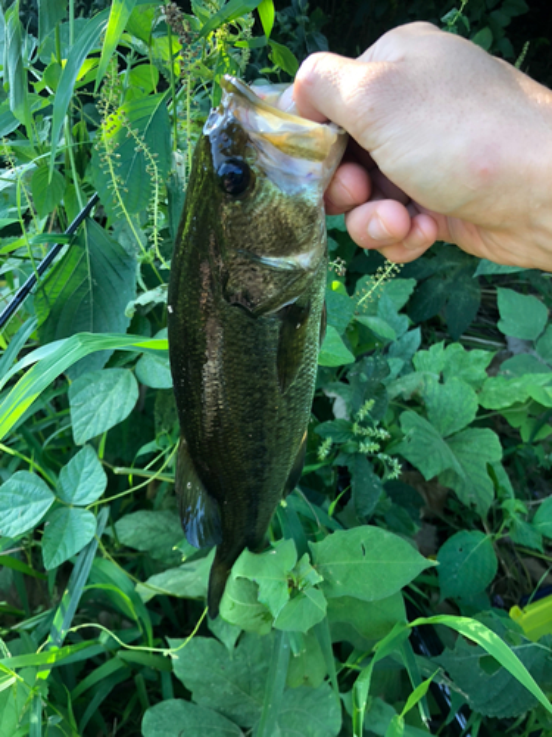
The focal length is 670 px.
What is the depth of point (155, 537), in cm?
49.1
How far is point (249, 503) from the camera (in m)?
0.393
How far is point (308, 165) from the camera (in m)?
0.314
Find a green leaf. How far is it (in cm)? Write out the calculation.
Pixel: (72, 74)
Endpoints: (50, 170), (103, 11)
Size in pixels = √((103 - 50)² + (170 - 11)²) = 168 px
Real size ≈ 8.6 cm
Depth = focal length · real size / size in pixels = 670 · 8.6 / 168 = 34.3 cm
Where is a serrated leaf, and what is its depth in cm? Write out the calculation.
Pixel: (87, 291)
Endpoints: (72, 376), (106, 233)
Size in pixels = √((106 - 72)² + (376 - 233)²) = 147 px
Real size ≈ 9.9 cm
Depth = focal length · real size / size in pixels = 670 · 9.9 / 147 = 45.1 cm
